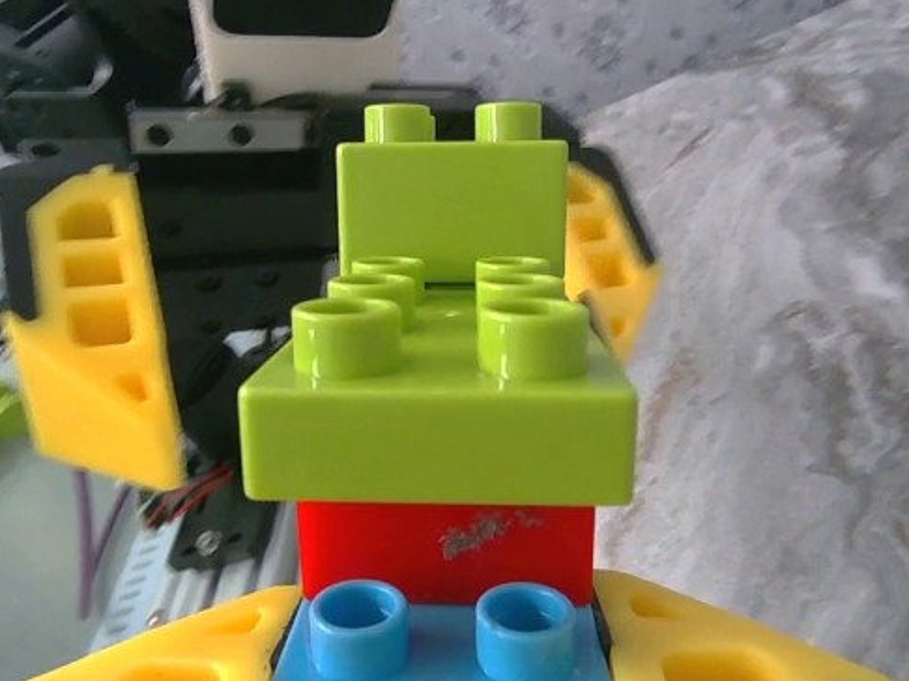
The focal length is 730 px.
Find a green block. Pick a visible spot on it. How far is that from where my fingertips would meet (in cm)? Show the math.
Where the fingertips would meet: at (439, 617), depth: about 9.3 cm
Green block: at (447, 204), depth: about 10.0 cm
Forward = object depth - fingertip depth = 10.0 - 9.3 = 0.7 cm
Right of the fingertips: about 0.1 cm
Down from the fingertips: about -5.4 cm
Straight-line distance = sqrt(forward^2 + right^2 + down^2) = sqrt(0.7^2 + 0.1^2 + (-5.4)^2) = 5.4 cm
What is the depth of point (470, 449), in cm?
6.3
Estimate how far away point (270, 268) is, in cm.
20.3
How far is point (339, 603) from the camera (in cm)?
7.2
